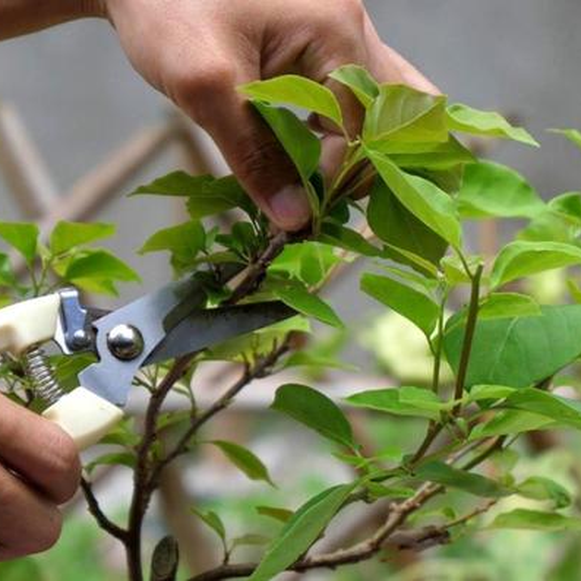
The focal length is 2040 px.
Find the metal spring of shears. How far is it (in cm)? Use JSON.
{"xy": [41, 375], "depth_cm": 77.3}
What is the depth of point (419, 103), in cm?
71.4
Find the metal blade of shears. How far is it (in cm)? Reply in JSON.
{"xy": [217, 328], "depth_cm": 79.6}
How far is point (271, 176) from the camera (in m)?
0.772
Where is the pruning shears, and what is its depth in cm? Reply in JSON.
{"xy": [103, 340], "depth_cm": 79.0}
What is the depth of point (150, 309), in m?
0.799
